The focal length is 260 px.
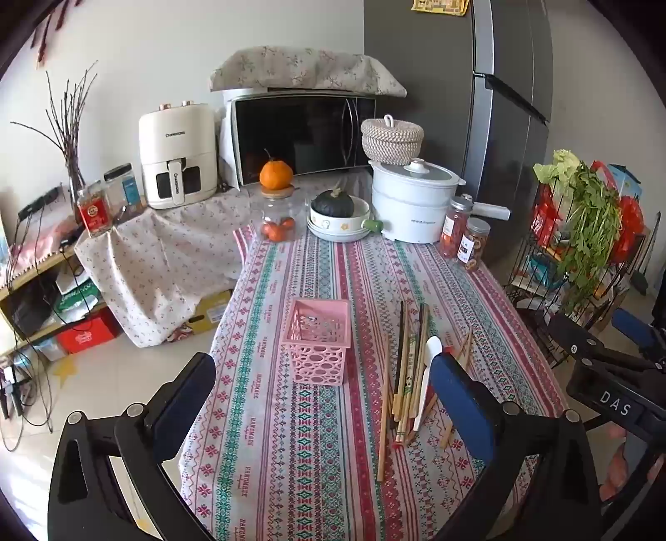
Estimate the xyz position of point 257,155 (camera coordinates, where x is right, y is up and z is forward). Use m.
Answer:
(-0.183, 0.338, 0.609)

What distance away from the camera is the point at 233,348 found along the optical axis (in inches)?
15.01

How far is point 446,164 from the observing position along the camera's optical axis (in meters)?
0.733

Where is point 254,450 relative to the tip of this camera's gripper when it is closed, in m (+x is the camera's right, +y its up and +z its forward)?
(-0.087, -0.174, 0.124)

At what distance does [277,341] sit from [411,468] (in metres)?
0.276

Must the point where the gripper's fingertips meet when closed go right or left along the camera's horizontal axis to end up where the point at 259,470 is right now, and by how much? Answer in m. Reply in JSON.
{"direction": "left", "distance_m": 0.078}

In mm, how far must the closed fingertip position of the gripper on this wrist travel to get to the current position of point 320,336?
244

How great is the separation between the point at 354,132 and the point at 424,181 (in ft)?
1.135

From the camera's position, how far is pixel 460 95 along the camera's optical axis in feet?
1.836

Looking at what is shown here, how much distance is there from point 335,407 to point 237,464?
149mm

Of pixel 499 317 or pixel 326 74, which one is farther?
pixel 326 74

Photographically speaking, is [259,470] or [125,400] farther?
[125,400]

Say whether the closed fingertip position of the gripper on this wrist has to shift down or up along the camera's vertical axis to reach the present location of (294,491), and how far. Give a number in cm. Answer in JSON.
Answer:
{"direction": "down", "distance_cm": 20.4}

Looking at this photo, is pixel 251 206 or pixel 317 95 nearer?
pixel 317 95

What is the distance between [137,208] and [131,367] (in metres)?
0.520

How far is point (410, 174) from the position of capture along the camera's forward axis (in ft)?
1.815

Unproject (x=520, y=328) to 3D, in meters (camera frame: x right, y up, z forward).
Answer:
(0.382, -0.094, 0.387)

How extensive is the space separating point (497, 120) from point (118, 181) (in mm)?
1122

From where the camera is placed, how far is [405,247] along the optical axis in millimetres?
620

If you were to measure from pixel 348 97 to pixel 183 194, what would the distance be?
0.550 m

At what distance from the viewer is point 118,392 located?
1.845ft

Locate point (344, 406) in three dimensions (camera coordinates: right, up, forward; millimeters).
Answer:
(25, -168, 311)

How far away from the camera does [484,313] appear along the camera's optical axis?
1.439 ft

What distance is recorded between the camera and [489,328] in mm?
405

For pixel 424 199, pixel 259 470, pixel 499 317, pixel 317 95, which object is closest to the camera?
pixel 259 470

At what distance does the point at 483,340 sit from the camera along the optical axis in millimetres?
387

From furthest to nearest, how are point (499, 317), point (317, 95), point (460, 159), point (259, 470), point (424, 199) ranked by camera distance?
point (460, 159), point (317, 95), point (424, 199), point (499, 317), point (259, 470)
